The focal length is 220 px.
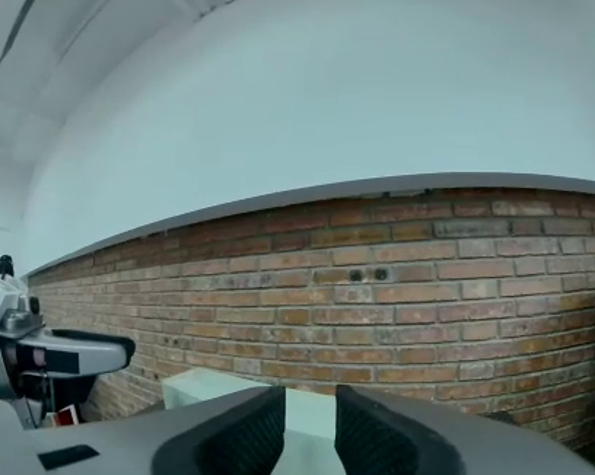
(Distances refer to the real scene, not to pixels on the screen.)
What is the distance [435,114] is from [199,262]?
35.62 inches

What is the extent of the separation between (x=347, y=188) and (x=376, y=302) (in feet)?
1.068

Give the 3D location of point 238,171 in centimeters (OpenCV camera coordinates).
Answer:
(-17.6, -20.1, 65.6)

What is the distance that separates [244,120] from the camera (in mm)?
694

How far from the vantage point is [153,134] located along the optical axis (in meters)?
0.877

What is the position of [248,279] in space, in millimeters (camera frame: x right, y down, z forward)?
(-166, 137, 726)

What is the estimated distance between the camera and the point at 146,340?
2.794 feet

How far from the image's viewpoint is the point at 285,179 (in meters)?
0.595

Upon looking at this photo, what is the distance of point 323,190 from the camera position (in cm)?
58.8

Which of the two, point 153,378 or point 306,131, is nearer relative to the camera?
point 306,131

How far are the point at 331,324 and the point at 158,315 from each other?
762mm

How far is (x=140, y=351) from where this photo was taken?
0.855 metres

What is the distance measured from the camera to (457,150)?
18.16 inches

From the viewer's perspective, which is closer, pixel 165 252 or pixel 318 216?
pixel 318 216

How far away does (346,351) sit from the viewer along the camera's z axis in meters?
0.575

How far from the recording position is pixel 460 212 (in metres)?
0.551

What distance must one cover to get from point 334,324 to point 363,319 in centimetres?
8.7

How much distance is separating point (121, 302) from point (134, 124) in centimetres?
92.3

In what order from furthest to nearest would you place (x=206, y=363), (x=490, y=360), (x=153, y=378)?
(x=153, y=378)
(x=206, y=363)
(x=490, y=360)

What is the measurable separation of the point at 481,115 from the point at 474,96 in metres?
0.069

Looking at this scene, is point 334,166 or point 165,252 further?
point 165,252

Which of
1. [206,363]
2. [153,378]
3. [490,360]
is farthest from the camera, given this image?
[153,378]

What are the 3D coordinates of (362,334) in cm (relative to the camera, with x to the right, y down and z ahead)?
(18.6, 27.5, 57.2)
